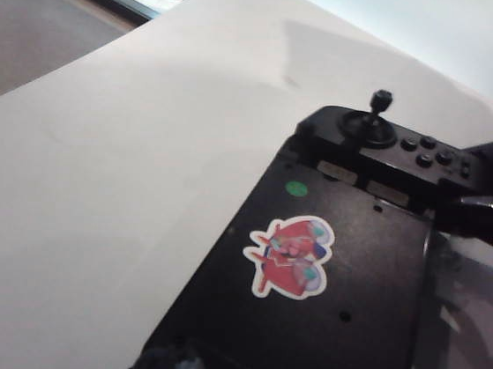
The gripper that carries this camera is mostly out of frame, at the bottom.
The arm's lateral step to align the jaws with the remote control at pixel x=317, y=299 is 5 cm to the right.
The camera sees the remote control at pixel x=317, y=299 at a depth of 15 cm.
